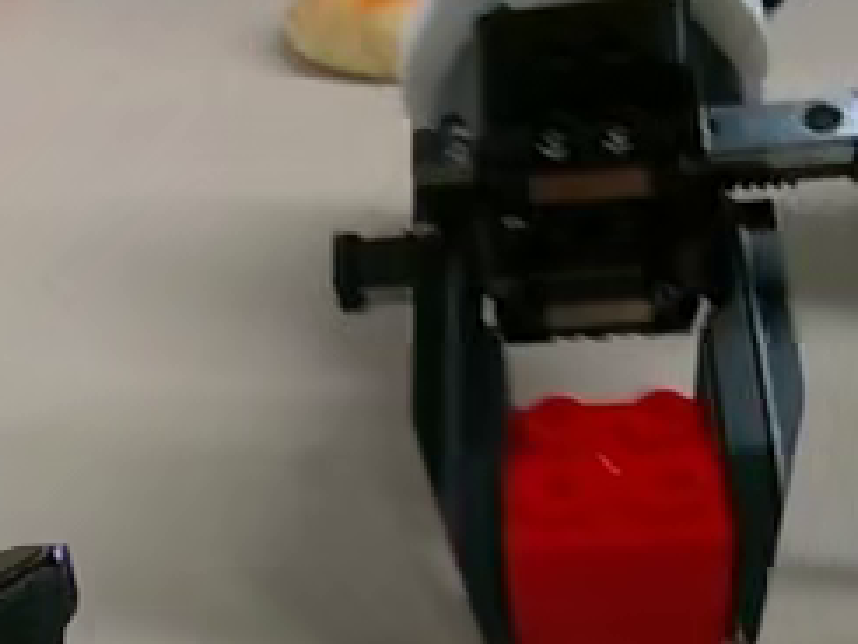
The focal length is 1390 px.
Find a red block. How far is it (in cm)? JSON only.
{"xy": [614, 495], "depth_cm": 19.6}
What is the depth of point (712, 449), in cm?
20.5
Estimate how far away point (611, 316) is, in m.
0.234
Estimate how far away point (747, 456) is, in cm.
20.6
